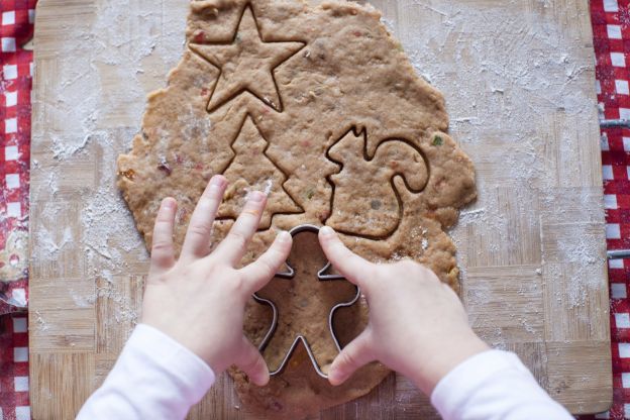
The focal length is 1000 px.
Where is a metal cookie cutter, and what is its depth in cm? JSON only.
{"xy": [302, 337], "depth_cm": 57.1}
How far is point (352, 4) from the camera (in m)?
0.606
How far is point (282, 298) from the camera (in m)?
0.588
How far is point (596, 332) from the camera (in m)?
0.598
